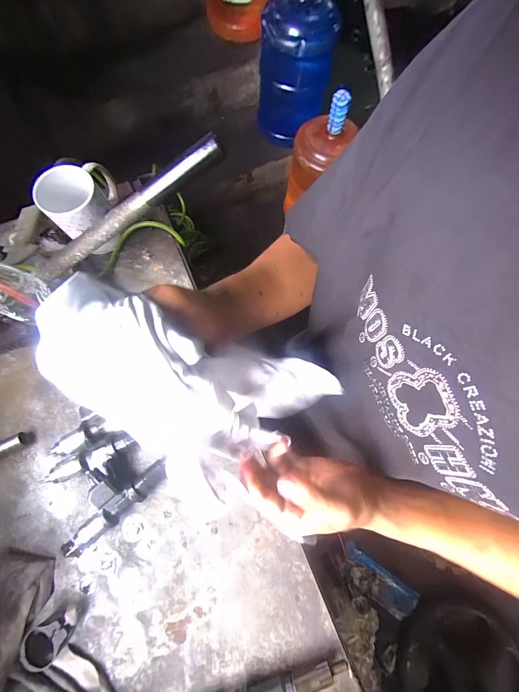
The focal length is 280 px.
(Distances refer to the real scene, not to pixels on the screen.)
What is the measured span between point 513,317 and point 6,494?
565 mm

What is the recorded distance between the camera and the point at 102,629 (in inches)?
13.18

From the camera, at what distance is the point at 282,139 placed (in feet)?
3.775

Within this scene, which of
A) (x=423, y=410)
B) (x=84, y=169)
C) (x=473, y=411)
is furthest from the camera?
(x=84, y=169)

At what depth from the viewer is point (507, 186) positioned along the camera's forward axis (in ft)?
0.439

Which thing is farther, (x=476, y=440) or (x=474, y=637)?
(x=474, y=637)

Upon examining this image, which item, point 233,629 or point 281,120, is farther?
point 281,120

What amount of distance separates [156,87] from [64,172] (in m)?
0.939

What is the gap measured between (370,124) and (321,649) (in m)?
0.547

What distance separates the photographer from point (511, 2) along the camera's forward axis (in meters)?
0.142

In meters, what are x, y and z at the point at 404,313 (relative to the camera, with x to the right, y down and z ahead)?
(0.100, -0.022, 0.191)

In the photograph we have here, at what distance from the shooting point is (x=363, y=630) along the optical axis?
1.856ft

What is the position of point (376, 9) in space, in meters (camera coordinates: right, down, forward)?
(0.321, -0.925, 0.762)

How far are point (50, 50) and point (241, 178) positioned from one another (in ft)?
2.220

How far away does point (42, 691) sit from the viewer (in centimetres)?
31.0

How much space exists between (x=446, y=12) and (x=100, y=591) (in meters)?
3.054

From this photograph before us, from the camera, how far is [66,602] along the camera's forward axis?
0.342m

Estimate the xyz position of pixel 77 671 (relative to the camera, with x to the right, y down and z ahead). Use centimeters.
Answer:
(-21.1, 37.8, 32.2)

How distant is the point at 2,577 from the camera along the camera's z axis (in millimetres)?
325

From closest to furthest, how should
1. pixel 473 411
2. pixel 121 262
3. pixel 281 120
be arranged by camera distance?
pixel 473 411 → pixel 121 262 → pixel 281 120

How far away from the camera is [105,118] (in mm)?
1096

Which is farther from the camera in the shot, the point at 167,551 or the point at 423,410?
the point at 167,551

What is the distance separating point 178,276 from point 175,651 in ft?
1.620
